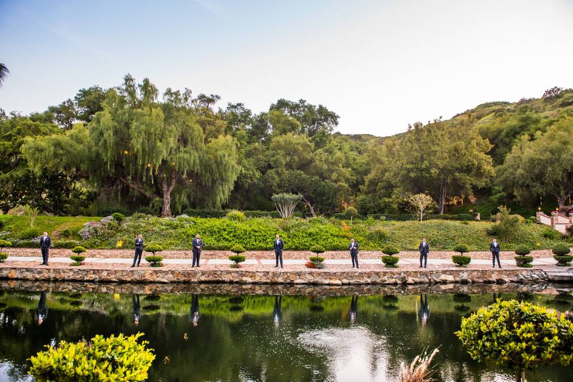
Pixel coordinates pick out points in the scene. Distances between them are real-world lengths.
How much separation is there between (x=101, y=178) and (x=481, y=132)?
48829mm

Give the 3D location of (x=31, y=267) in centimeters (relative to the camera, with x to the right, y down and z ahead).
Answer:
(-1082, 325, 1608)

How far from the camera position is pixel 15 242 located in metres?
21.0

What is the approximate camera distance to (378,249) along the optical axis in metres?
23.0

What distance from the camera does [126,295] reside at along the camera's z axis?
13789 millimetres

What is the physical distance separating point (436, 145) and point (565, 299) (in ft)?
84.6

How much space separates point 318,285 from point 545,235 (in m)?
19.8

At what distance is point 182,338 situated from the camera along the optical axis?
365 inches

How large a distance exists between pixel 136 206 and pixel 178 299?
20.6 metres

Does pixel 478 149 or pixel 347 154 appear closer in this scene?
pixel 478 149

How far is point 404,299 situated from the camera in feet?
46.4

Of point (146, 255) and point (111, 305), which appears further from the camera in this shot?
point (146, 255)

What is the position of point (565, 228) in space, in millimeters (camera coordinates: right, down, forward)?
(20434, 2732, 27766)

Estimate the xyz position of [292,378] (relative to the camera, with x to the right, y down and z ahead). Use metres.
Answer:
(0.11, 3.56, 7.19)

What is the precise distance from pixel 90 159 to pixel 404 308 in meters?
24.2

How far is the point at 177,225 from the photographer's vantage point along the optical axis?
24359 millimetres

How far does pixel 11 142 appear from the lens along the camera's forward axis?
30438 mm

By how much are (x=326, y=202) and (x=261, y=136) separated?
1663 centimetres

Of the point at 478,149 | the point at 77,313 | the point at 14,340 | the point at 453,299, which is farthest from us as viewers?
the point at 478,149

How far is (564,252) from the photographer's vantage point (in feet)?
65.0

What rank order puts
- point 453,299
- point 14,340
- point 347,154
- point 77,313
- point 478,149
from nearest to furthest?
1. point 14,340
2. point 77,313
3. point 453,299
4. point 478,149
5. point 347,154

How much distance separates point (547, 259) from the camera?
73.3ft

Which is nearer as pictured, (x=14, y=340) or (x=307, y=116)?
(x=14, y=340)
